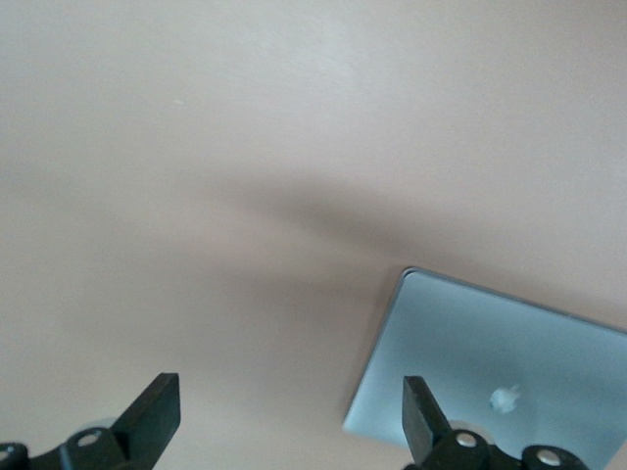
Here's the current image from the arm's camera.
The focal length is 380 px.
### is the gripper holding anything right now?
no, there's nothing held between its fingers.

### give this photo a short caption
silver laptop on a pale surface

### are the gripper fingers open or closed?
open, spread wide apart

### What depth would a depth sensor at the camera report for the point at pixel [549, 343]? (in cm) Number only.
39

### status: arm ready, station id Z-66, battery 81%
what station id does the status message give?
the station id is Z-66.

